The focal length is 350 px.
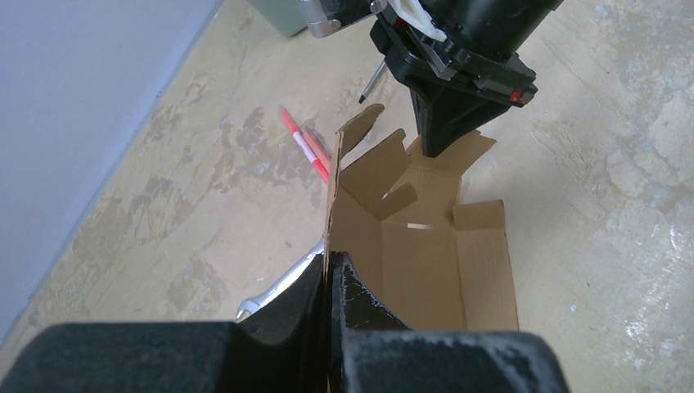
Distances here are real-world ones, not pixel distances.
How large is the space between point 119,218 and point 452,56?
53.2cm

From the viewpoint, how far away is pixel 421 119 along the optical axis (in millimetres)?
261

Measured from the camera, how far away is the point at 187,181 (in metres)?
0.489

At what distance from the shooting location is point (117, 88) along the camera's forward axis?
526 millimetres

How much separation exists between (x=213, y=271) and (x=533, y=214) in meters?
0.370

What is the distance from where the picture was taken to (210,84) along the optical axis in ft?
1.699

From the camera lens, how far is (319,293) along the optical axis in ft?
0.347

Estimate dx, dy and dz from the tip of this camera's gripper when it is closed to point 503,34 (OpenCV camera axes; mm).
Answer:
(90, -113, 40)

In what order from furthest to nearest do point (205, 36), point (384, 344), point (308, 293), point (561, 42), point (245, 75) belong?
1. point (205, 36)
2. point (245, 75)
3. point (561, 42)
4. point (308, 293)
5. point (384, 344)

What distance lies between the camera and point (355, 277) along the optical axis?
0.116 metres

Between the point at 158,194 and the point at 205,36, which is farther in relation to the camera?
the point at 205,36

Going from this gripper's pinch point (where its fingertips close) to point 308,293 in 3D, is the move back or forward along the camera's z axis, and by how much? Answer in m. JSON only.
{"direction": "back", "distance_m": 0.048}

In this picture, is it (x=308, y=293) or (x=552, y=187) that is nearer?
(x=308, y=293)

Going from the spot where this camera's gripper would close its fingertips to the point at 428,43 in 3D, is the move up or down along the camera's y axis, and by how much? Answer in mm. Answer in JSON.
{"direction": "up", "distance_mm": 106}

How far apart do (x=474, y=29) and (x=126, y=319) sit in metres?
0.528

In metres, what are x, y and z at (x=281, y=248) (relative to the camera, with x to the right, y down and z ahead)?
(-0.084, 0.058, 0.414)

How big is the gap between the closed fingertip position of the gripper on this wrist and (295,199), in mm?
282

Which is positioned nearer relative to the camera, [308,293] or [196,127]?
[308,293]

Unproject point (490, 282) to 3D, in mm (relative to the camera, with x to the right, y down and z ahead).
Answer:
(127, 77, 323)

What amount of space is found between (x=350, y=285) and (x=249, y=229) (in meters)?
0.352

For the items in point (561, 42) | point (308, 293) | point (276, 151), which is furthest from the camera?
point (276, 151)

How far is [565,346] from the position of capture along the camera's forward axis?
0.984ft

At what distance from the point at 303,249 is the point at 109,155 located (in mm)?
387

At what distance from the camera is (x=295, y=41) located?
18.96 inches

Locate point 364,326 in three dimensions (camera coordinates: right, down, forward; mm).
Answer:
(3, 28, 78)

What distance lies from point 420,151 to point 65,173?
54.4 centimetres

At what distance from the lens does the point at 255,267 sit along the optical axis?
420 mm
